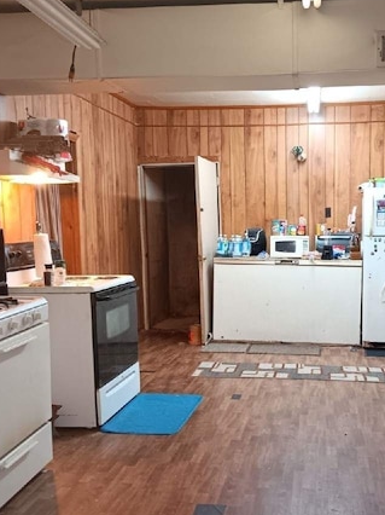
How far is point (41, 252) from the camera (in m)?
3.758
